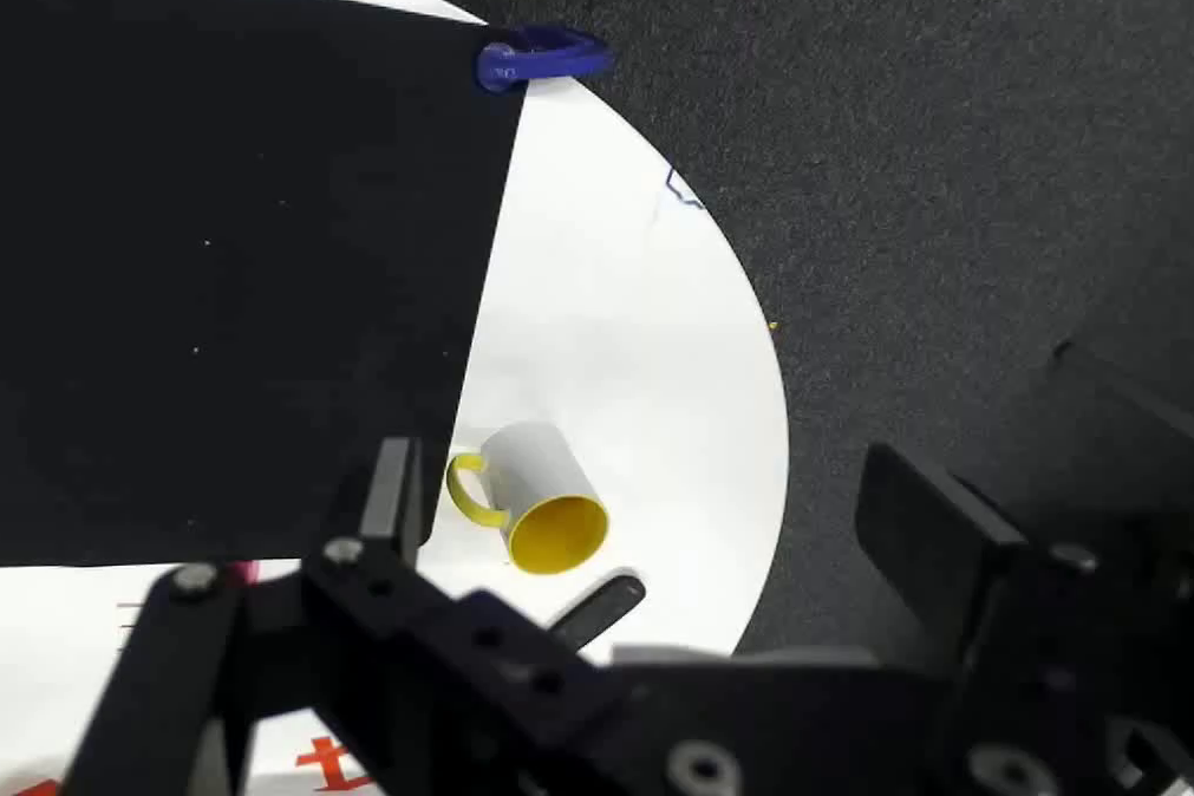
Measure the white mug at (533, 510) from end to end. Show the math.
Physical size: about 11.9 cm
Edge pixels: (490, 438), (568, 569)
Size in the image = sqrt((568 - 490)^2 + (569 - 438)^2) = 152 px
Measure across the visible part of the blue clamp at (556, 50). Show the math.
Physical size: about 8.2 cm
Edge pixels: (476, 67), (603, 41)
Size in the image = sqrt((603 - 476)^2 + (67 - 41)^2) = 130 px
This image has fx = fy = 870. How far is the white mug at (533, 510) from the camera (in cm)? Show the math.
Distance from the camera = focal length * physical size / size in the image = 870 * 11.9 / 152 = 68.1 cm
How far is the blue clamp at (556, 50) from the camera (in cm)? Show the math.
Distance from the camera = focal length * physical size / size in the image = 870 * 8.2 / 130 = 54.9 cm
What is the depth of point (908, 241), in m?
1.733
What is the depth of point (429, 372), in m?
0.639
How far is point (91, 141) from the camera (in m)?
0.493
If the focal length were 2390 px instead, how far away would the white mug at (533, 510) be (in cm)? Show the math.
Distance from the camera = focal length * physical size / size in the image = 2390 * 11.9 / 152 = 187.1 cm
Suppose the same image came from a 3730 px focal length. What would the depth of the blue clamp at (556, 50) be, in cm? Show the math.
Distance from the camera = focal length * physical size / size in the image = 3730 * 8.2 / 130 = 235.3 cm
